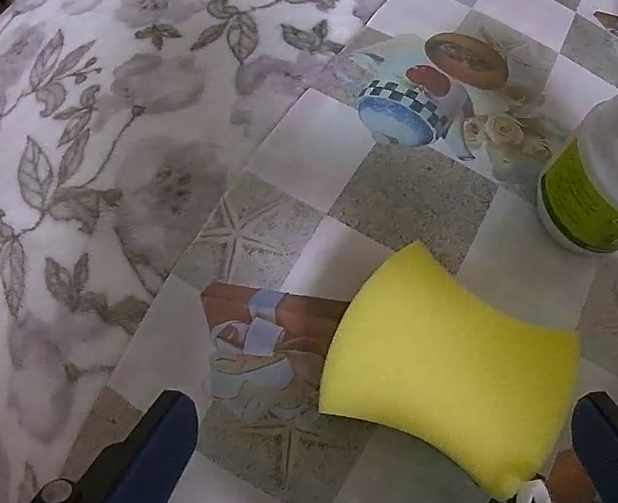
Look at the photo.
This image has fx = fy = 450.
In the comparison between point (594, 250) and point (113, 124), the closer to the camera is point (594, 250).
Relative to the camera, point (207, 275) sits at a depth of 20.9 centimetres.
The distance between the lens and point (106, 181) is 22.9 centimetres.
